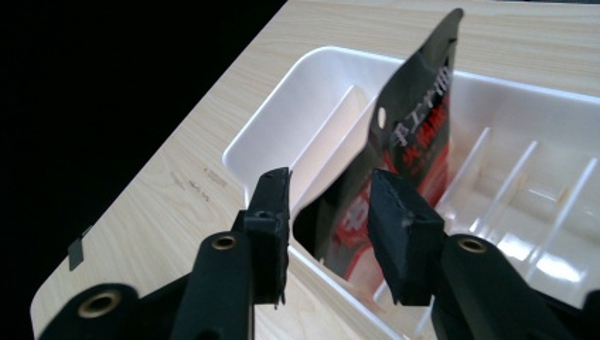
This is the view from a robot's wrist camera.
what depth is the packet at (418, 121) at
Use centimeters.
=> 13.9
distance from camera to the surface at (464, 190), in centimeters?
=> 21.1
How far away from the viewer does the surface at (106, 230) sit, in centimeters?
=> 41.5
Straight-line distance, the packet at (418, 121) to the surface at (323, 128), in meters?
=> 0.111
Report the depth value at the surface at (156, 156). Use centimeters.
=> 44.6
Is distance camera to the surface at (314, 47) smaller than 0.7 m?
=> Yes.
